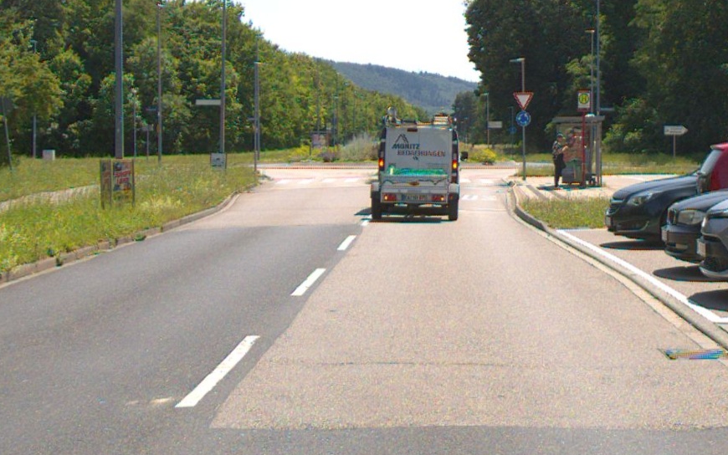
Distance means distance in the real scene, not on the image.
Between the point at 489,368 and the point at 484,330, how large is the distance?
1953 mm

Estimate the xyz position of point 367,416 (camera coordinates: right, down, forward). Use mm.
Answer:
(27, 1030, 7813)

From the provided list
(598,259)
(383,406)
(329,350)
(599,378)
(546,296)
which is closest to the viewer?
(383,406)

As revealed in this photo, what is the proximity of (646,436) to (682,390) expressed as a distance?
1523 millimetres

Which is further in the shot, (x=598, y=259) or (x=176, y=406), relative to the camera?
(x=598, y=259)

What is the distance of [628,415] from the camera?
7.91m

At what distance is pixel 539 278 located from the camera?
15840 millimetres

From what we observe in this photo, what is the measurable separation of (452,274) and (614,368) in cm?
685

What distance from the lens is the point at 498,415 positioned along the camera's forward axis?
783 centimetres

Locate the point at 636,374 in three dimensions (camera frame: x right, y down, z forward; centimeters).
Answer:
(188, 97, 929)

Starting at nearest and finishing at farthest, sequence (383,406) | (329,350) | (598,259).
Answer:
(383,406) → (329,350) → (598,259)

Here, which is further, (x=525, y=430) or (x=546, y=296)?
(x=546, y=296)

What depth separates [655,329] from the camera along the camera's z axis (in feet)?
37.7

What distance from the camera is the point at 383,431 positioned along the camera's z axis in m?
7.35

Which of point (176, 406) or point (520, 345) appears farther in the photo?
point (520, 345)

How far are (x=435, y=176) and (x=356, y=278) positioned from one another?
42.3 feet

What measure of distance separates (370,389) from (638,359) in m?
2.39

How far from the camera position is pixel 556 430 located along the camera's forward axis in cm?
726

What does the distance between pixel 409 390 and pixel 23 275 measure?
9.68m

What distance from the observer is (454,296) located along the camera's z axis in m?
14.0

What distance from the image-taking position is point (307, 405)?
26.7 ft

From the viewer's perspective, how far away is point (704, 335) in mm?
11143

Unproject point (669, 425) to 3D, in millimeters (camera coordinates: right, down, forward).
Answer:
(1719, 1063, 7564)
